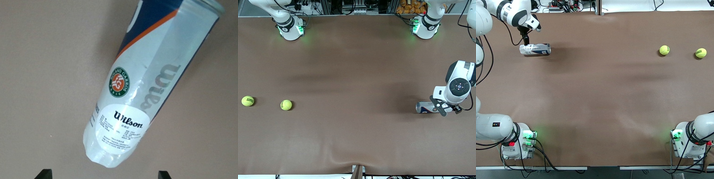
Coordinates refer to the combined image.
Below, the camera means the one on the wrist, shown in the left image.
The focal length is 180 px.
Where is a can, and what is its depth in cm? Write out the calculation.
Pixel: (147, 92)
Edge pixels: (117, 56), (171, 92)
Apparent size = sqrt((171 - 117)^2 + (92 - 56)^2) = 65 px
Actual size: about 6.6 cm
Depth = focal length * actual size / apparent size = 180 * 6.6 / 65 = 18.3 cm
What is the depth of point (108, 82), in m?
0.196
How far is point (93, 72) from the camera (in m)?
0.248
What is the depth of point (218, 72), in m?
0.227
